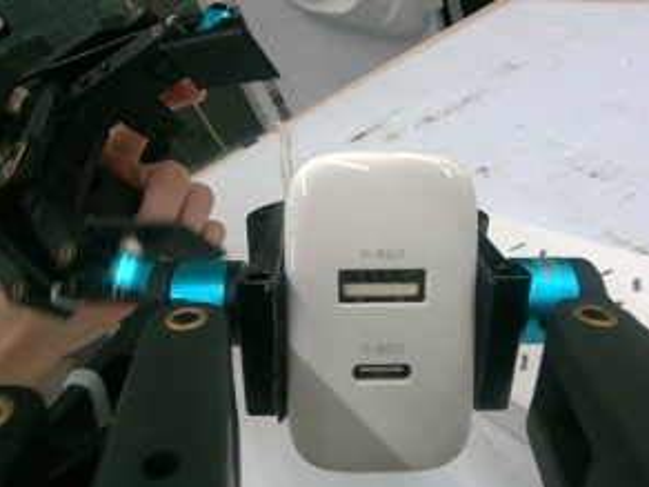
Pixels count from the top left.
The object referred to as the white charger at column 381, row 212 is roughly 2 in long.
